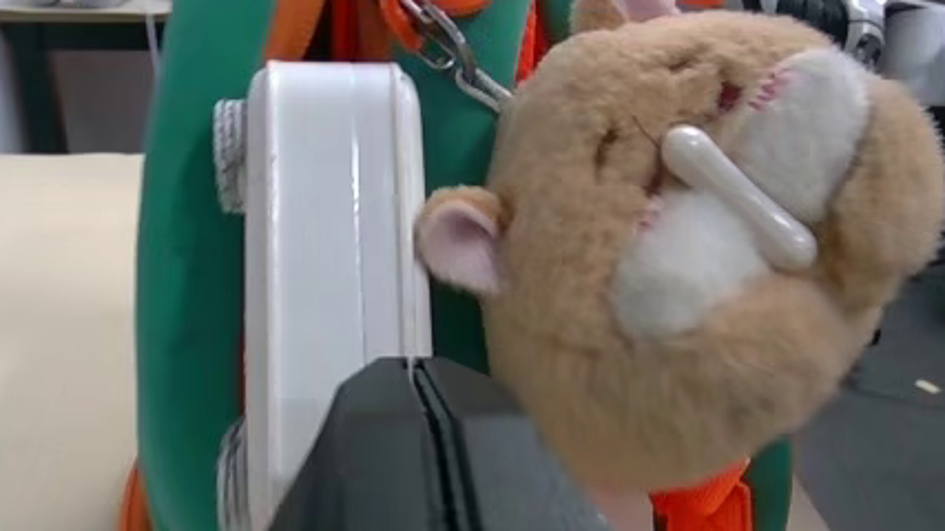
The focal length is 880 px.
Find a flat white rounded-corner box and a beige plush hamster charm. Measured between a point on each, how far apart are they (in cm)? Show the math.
Flat white rounded-corner box: at (333, 271), depth ≈ 12.0 cm
Beige plush hamster charm: at (682, 240), depth ≈ 12.1 cm
Difference across the image ≈ 4.9 cm
Depth difference = 12.1 - 12.0 = 0.1 cm
Total distance = √(difference across the image² + depth difference²) = √(4.9² + 0.1²) = 4.9 cm
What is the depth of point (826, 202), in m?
0.12
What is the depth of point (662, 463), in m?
0.12
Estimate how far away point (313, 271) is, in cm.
11.9
